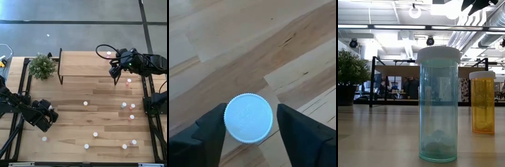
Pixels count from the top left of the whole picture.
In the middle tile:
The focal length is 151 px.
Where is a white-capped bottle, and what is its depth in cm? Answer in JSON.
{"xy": [248, 117], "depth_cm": 8.1}
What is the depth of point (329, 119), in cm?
14.6
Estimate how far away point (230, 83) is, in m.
0.155
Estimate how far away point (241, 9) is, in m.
0.186
